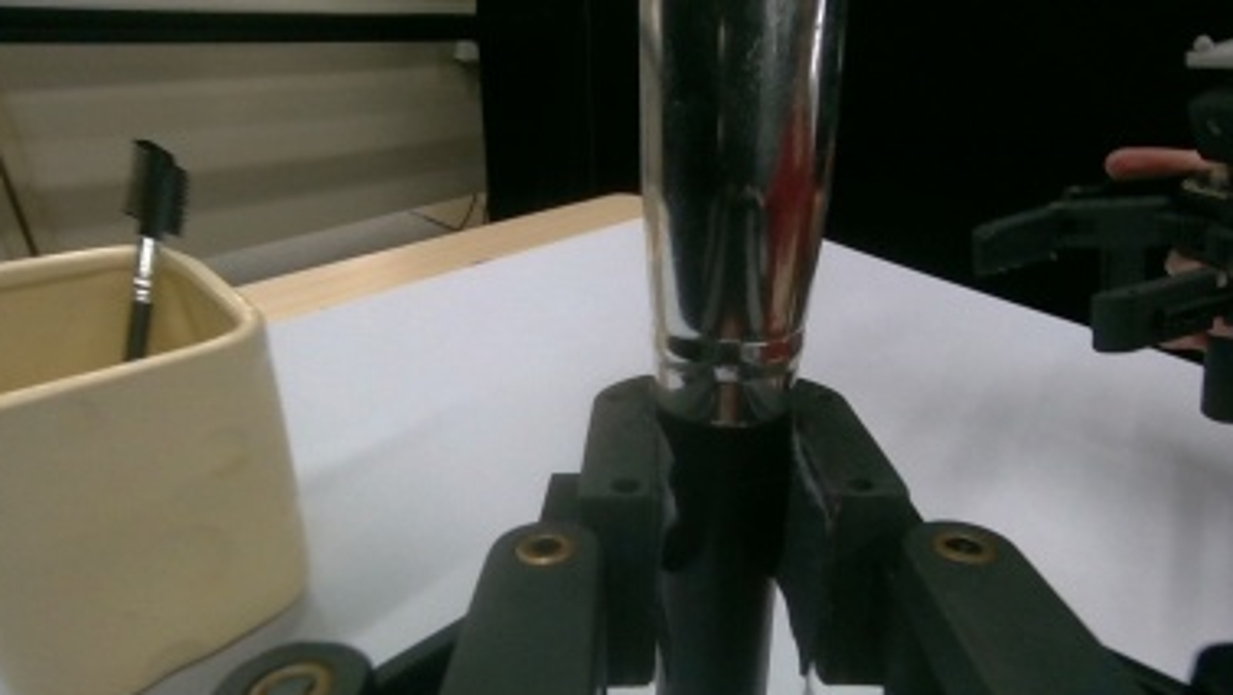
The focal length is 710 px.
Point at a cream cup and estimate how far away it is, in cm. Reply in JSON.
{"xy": [109, 474], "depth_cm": 17.3}
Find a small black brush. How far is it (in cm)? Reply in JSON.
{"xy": [151, 230], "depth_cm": 22.0}
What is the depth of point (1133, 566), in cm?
31.3
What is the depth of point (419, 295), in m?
0.455
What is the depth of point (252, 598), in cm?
22.6
